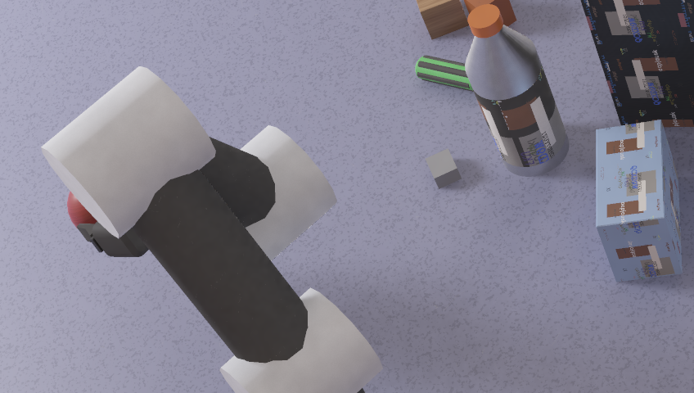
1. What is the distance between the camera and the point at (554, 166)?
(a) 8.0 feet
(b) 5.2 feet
b
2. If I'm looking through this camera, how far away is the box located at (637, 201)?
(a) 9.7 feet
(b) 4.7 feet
b
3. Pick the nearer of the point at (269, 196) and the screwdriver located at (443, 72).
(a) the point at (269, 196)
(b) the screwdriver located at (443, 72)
a
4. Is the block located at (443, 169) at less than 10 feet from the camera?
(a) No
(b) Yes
b
